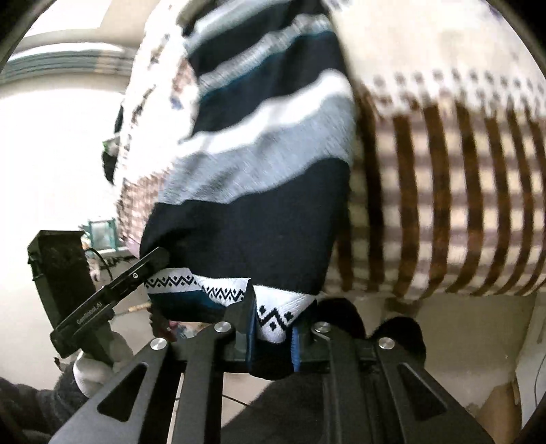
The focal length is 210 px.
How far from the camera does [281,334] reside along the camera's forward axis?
0.079 m

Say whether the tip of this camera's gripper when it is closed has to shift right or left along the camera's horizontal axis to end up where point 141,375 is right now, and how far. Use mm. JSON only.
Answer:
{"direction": "left", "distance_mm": 46}

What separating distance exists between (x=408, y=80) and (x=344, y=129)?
0.107 meters

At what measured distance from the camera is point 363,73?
0.140 metres

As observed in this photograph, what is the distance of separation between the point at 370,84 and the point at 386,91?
1.7 centimetres

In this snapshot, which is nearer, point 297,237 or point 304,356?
point 304,356

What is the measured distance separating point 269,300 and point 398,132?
0.537ft

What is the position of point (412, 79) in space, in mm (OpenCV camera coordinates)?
(121, -133, 114)

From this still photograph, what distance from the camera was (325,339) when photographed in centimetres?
6.8

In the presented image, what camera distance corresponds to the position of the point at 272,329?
3.14 inches

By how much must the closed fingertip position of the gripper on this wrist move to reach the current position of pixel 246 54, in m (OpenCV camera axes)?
(-0.037, -0.261, 0.061)

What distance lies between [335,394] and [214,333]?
48mm

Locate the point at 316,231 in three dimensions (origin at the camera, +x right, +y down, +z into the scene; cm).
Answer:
(1.9, 0.0, 9.3)

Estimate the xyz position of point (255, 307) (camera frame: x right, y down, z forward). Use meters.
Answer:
(-0.009, 0.034, 0.088)

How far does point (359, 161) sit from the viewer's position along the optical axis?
0.163 m

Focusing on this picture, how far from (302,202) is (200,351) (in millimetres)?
81

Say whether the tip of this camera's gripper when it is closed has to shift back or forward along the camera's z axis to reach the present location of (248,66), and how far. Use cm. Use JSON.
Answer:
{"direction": "forward", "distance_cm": 5.8}

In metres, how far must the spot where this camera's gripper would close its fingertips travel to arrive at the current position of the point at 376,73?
0.205

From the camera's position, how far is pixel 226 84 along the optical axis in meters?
0.208

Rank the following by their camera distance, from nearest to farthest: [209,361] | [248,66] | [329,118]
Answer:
1. [209,361]
2. [329,118]
3. [248,66]

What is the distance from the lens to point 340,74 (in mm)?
113

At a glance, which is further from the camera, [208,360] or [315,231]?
[315,231]

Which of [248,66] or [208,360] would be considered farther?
[248,66]

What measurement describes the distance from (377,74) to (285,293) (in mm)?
199

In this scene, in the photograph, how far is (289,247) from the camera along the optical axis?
0.308 ft

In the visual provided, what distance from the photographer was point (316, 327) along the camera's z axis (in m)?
0.075

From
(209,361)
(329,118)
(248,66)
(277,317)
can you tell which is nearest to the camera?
(209,361)
